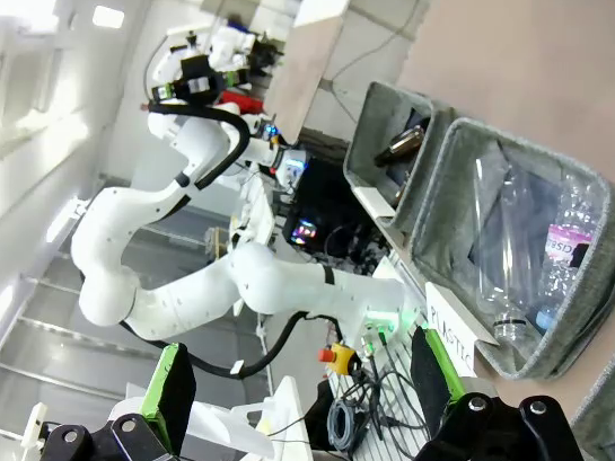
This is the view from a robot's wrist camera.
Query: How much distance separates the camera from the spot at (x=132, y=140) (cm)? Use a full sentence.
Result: The distance from the camera to the spot at (x=132, y=140) is 550.0 cm.
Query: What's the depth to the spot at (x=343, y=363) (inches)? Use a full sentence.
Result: The camera sees the spot at (x=343, y=363) at a depth of 41.1 in.
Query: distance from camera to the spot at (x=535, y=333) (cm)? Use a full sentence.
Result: From the viewpoint of this photo, the spot at (x=535, y=333) is 43.8 cm away.
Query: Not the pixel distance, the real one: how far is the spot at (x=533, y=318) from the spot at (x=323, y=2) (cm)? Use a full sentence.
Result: The spot at (x=533, y=318) and the spot at (x=323, y=2) are 202.4 cm apart.
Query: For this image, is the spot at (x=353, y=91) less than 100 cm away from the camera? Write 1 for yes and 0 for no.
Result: 0
